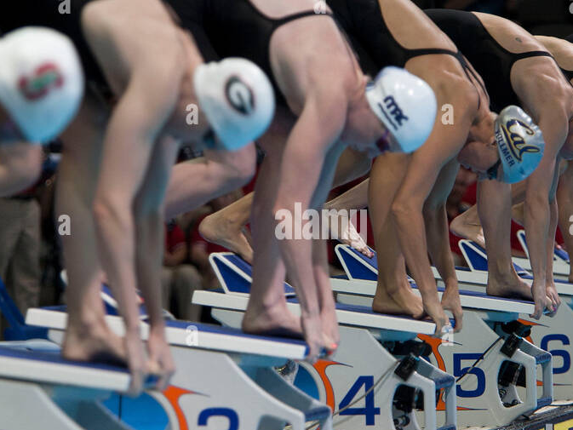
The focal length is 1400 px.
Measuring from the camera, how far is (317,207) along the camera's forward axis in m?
4.48

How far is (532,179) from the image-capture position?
6.45 meters

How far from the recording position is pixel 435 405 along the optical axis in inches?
200

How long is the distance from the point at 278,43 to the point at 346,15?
1.42 m

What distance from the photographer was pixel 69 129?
3.59 m

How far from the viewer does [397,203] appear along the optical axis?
5.32 meters

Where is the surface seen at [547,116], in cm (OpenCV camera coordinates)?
(122, -46, 656)

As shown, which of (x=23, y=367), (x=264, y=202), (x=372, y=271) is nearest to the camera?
(x=23, y=367)

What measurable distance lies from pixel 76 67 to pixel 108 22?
2.05 feet

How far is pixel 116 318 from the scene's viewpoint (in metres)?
4.03

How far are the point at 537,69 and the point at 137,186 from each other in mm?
3714

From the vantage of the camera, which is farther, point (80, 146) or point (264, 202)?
point (264, 202)

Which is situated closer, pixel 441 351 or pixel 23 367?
pixel 23 367

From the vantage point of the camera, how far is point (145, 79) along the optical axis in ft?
11.2

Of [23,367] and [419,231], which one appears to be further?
[419,231]

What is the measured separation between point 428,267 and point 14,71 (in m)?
2.71

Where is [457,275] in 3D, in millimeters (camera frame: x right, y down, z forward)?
(873, 308, 7134)

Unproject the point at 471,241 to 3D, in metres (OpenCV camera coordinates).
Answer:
(1.03, 0.15, 7.80)

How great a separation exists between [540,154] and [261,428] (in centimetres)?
197

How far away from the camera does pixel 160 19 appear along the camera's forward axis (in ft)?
11.7

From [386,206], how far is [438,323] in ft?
1.67

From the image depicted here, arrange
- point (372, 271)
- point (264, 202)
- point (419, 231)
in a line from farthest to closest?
point (372, 271) → point (419, 231) → point (264, 202)

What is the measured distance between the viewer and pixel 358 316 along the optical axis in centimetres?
529
